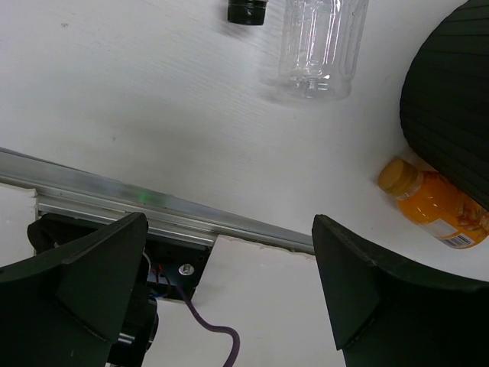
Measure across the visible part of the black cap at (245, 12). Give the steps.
Actual span ≈ 2.8 cm
Edge pixels: (228, 12), (264, 12)
Span in pixels = 264 − 228 = 36 px
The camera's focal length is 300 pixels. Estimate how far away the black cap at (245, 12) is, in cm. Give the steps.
Distance = focal length × actual span / span in pixels = 300 × 2.8 / 36 = 23.3 cm
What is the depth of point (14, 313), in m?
0.064
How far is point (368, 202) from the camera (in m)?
0.372
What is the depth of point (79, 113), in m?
0.287
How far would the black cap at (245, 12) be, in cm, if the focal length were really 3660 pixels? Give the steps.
Distance = focal length × actual span / span in pixels = 3660 × 2.8 / 36 = 284.7 cm
